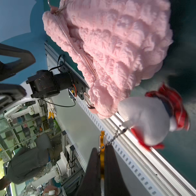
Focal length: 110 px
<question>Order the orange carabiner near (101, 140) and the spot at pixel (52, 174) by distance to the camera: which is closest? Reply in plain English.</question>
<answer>Of the orange carabiner near (101, 140) and the spot at pixel (52, 174), the camera is closer to the orange carabiner near (101, 140).</answer>
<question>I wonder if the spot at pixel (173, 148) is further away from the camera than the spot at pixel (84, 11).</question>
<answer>yep</answer>
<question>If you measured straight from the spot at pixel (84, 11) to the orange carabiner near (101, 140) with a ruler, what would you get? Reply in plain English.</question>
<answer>Measured point to point, the spot at pixel (84, 11) and the orange carabiner near (101, 140) are 18.5 cm apart.</answer>
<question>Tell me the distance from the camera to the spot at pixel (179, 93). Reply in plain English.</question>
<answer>The spot at pixel (179, 93) has a depth from the camera of 17.5 cm.</answer>
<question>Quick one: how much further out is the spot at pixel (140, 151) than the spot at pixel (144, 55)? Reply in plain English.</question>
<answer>In this image, the spot at pixel (140, 151) is behind the spot at pixel (144, 55) by roughly 13.8 cm.</answer>
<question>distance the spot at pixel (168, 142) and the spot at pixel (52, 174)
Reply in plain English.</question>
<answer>The straight-line distance between the spot at pixel (168, 142) and the spot at pixel (52, 174) is 132.4 cm.</answer>
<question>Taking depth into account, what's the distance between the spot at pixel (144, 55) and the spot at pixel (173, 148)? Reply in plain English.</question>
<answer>As the crow flies, the spot at pixel (144, 55) to the spot at pixel (173, 148) is 17.4 cm.</answer>
